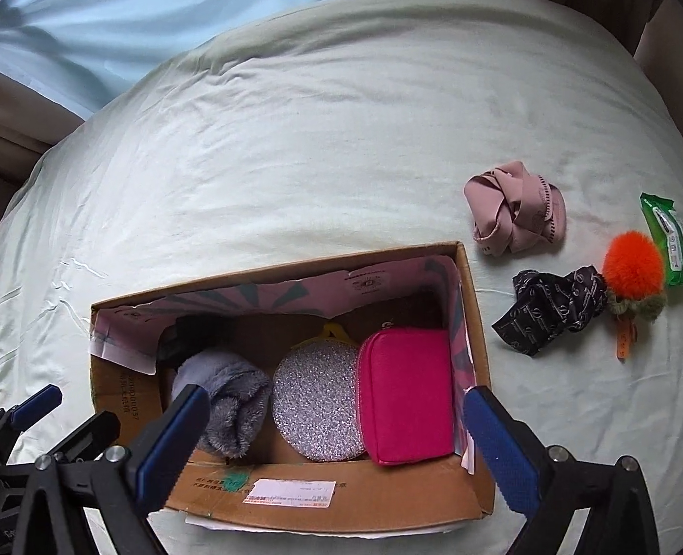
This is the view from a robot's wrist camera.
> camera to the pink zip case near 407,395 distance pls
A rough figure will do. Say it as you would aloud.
nineteen centimetres
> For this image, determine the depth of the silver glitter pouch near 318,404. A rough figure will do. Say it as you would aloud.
twenty-three centimetres
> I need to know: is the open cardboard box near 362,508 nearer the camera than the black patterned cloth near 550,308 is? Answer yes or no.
yes
